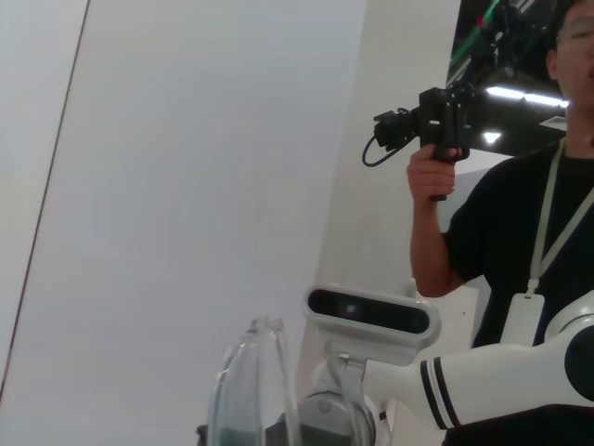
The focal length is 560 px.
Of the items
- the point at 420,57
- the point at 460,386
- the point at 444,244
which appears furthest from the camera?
the point at 420,57

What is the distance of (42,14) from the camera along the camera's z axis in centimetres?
68.4

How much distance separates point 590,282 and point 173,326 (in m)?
0.567

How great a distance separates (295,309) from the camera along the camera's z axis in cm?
77.4

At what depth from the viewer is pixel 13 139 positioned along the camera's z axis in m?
0.675

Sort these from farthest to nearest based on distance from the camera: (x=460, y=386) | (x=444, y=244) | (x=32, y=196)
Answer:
(x=444, y=244) → (x=32, y=196) → (x=460, y=386)

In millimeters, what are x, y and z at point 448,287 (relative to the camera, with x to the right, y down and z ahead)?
(290, 114, 1044)

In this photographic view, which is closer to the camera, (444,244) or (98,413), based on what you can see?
(98,413)

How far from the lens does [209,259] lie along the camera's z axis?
2.537 ft

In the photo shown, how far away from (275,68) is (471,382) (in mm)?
489

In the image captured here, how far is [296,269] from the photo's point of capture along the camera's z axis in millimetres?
776

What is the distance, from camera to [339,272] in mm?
1702

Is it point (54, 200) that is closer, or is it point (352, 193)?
point (54, 200)

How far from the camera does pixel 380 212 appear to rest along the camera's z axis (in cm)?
171.4

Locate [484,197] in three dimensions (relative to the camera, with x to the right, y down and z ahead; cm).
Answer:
(32.8, -4.8, 96.1)

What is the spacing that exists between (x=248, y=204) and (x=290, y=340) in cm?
19.5

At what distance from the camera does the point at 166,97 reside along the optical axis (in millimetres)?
776

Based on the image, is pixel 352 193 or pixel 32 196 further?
pixel 352 193

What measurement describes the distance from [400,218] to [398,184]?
105 mm

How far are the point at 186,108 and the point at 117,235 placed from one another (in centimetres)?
19.7

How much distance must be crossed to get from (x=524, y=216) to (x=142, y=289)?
58.5cm

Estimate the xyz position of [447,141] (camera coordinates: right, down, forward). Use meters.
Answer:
(0.230, -0.123, 0.833)

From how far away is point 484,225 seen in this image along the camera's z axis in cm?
95.9
